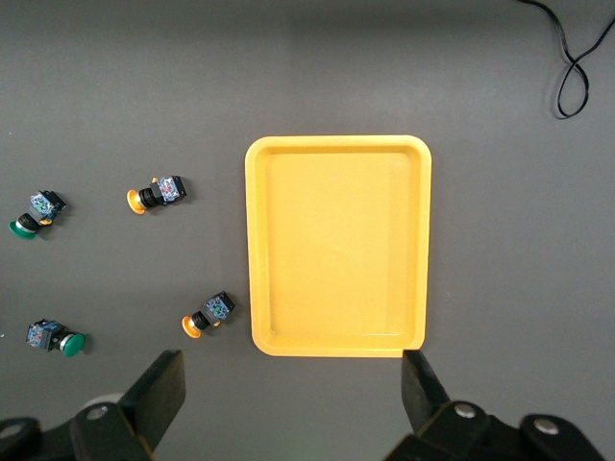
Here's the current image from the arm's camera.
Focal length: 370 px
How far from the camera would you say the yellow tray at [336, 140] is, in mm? From the viewpoint of this photo, the yellow tray at [336, 140] is 522 millimetres away.
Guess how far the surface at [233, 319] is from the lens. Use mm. The surface at [233, 319] sits 601 millimetres from the camera.
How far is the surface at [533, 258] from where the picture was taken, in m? The distance from the camera to the surface at [533, 258] is 0.560 metres.
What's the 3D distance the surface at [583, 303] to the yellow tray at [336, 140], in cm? Straight-line distance, the surface at [583, 303] to the yellow tray at [336, 140]: 45.4 centimetres.
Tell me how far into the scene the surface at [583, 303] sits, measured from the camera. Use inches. The distance between the lens and the surface at [583, 303] is 22.3 inches.
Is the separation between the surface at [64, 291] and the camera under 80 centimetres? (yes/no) yes
